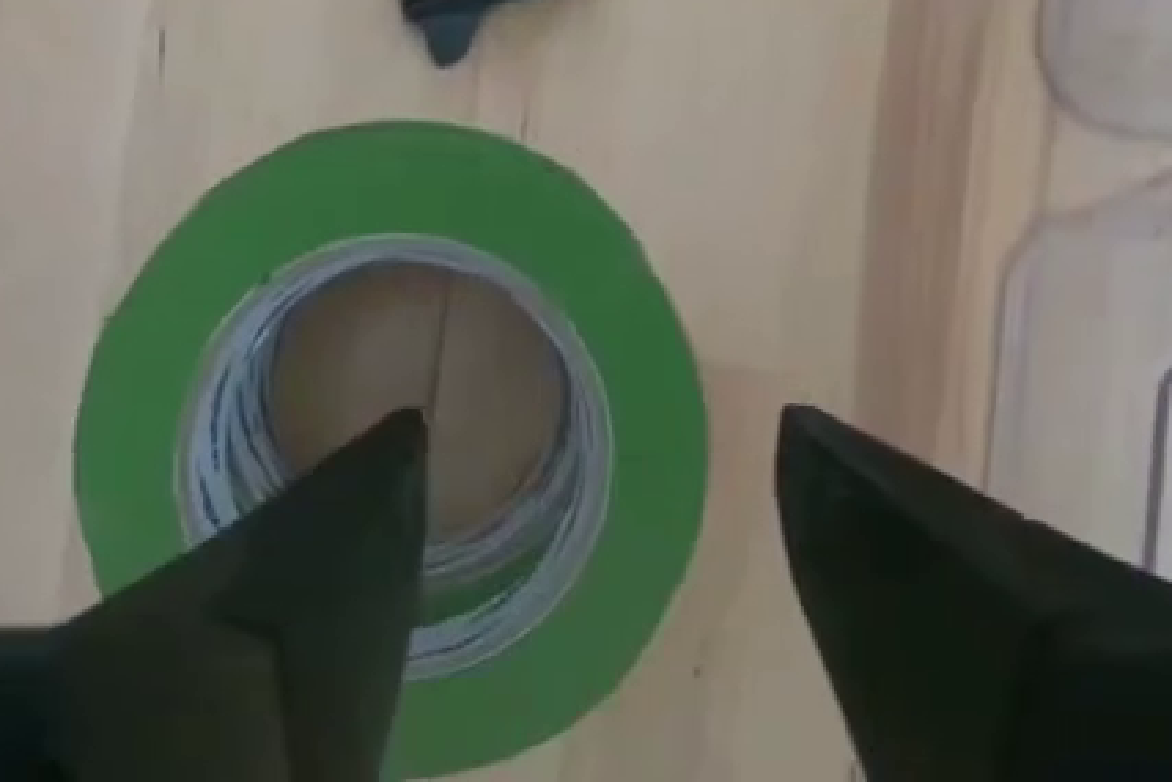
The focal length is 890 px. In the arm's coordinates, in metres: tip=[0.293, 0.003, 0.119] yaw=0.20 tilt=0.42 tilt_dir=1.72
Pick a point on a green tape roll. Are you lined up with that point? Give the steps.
Green tape roll: pixel (377, 179)
Spot straight below the gripper: (572, 410)
Gap right in the image ~ -0.038 m
Gap up in the image ~ 0.044 m
Image right, in the arm's axes = (cos(yaw), sin(yaw)) = (cos(0.20), sin(0.20)) = (0.980, 0.199)
Image up, in the arm's axes = (-sin(yaw), cos(yaw)) = (-0.199, 0.980)
Move = gap right * image right + gap up * image up = -0.038 * (0.980, 0.199) + 0.044 * (-0.199, 0.980) = (-0.046, 0.036) m
Goal = tip + move = (0.293, 0.003) + (-0.046, 0.036) = (0.247, 0.039) m
Distance to move = sqrt((-0.046)**2 + 0.036**2) = 0.058 m
Lined up (within 0.02 m)? 0.058 >= 0.02, so no
